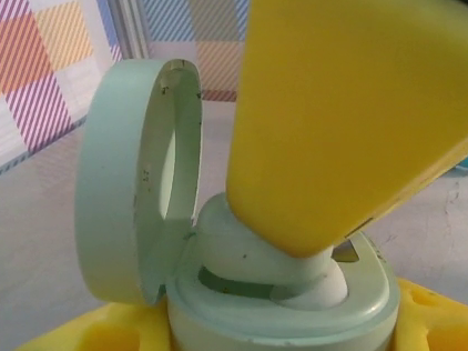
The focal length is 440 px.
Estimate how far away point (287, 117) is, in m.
0.051
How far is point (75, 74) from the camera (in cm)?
68.6
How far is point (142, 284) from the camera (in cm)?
6.7
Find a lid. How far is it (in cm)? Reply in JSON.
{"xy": [140, 152], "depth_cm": 5.8}
